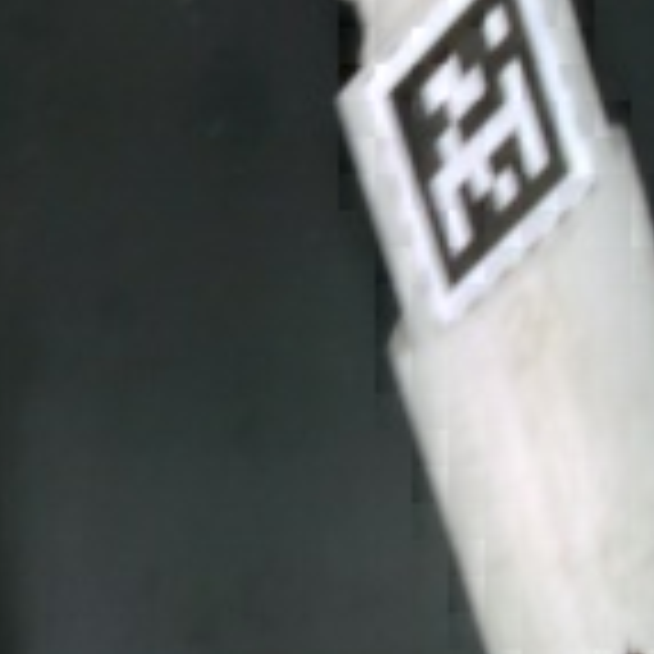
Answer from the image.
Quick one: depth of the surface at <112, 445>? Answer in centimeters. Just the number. 15.4
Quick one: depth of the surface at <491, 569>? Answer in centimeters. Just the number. 11.9
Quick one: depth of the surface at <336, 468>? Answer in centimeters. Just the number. 15.6
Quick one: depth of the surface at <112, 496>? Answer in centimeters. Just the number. 15.6
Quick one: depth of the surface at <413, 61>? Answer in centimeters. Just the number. 10.9
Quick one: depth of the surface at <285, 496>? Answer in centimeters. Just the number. 15.7
